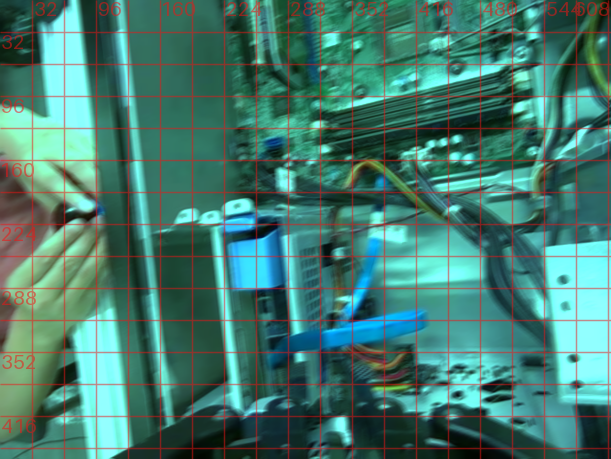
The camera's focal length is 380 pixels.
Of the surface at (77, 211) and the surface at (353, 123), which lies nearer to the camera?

surface at (353, 123)

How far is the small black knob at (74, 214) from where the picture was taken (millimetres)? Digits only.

406

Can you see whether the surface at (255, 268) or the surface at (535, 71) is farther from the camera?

surface at (535, 71)

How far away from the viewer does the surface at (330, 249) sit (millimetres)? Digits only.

270

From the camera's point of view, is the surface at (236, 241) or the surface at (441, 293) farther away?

surface at (441, 293)

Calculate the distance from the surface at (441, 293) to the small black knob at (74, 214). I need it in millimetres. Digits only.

380

